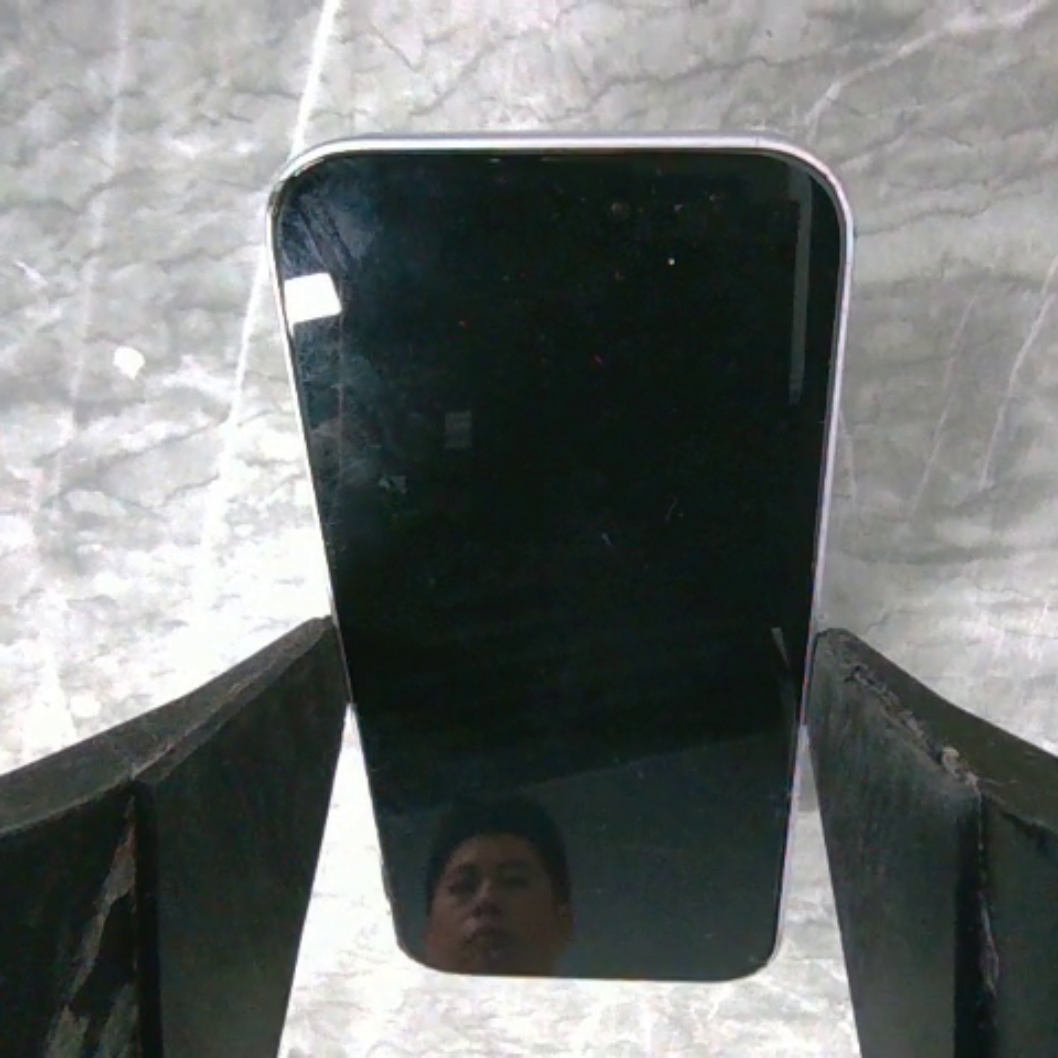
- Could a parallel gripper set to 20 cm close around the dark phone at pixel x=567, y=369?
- yes
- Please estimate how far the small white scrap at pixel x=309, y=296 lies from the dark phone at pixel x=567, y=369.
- 3 cm
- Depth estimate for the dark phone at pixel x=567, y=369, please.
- 12 cm
